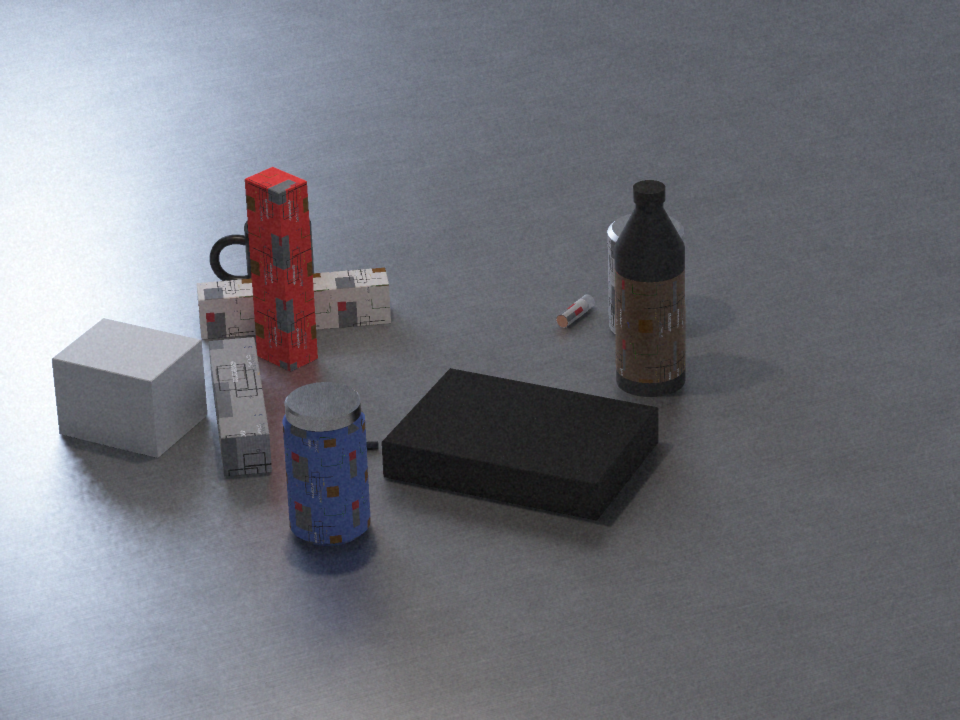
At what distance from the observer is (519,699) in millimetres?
2732

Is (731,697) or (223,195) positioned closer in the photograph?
(731,697)

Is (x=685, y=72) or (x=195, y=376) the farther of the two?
(x=685, y=72)

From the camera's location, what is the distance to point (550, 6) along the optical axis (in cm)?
401.6

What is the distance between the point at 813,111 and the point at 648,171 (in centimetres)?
23.8

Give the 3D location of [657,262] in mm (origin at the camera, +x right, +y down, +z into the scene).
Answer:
(164, -90, 3100)

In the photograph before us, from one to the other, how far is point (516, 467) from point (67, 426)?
1.456ft

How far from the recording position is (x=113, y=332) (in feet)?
10.306

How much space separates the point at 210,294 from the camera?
129.35 inches

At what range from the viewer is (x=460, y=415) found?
3070 millimetres

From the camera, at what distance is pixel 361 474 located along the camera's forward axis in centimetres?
292.9

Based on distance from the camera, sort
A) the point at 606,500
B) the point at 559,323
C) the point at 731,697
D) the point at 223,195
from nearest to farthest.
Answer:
1. the point at 731,697
2. the point at 606,500
3. the point at 559,323
4. the point at 223,195

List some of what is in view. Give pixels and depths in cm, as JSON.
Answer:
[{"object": "box", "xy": [331, 302], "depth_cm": 329.5}]

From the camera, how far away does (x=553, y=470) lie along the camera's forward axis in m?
2.977

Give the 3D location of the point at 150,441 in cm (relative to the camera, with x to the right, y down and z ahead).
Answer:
(-30.4, 7.5, 308.9)

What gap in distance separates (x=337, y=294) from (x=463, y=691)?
654mm

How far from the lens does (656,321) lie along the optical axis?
312.9 centimetres

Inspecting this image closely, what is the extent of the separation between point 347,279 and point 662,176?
45.0 cm
